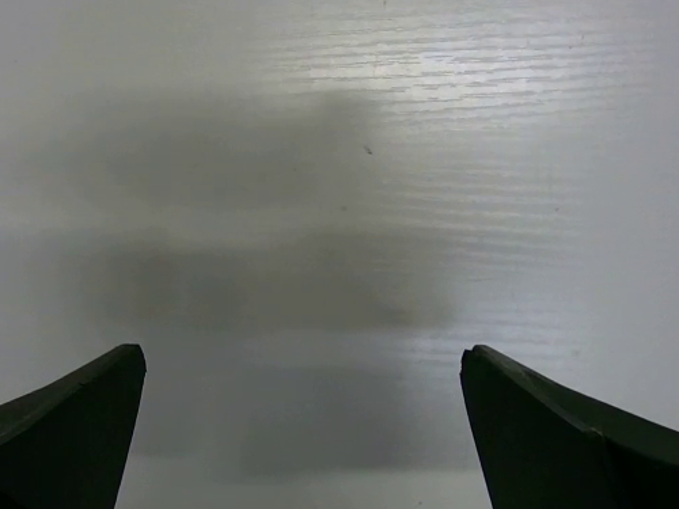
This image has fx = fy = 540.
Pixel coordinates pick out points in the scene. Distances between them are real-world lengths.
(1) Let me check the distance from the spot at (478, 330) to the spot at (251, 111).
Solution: 0.105 meters
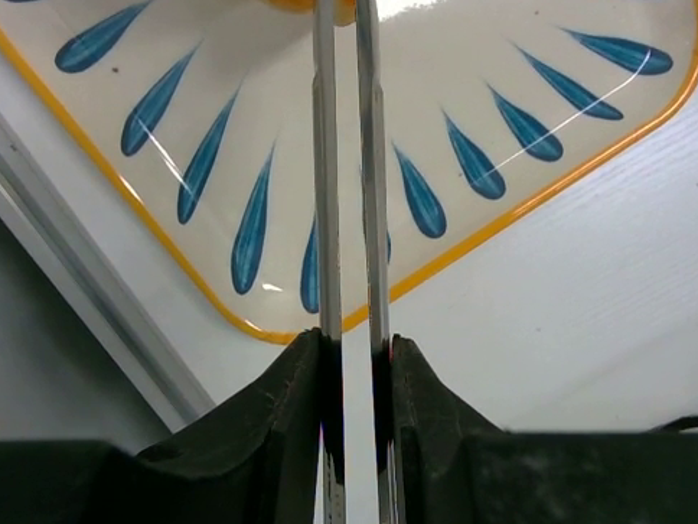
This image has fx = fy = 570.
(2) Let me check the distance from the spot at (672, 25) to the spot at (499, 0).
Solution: 0.088 meters
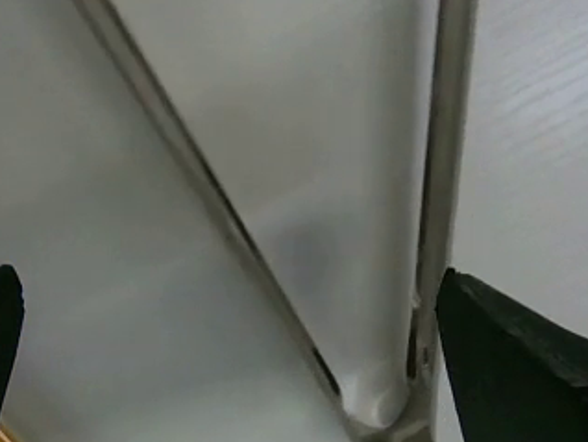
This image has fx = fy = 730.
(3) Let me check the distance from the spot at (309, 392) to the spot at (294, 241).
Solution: 0.051 meters
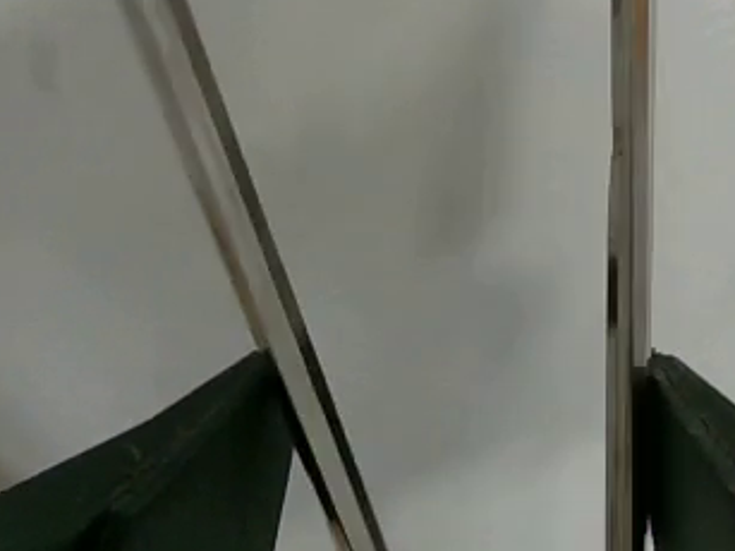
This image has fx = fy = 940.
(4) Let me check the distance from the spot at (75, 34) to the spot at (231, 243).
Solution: 0.046 meters
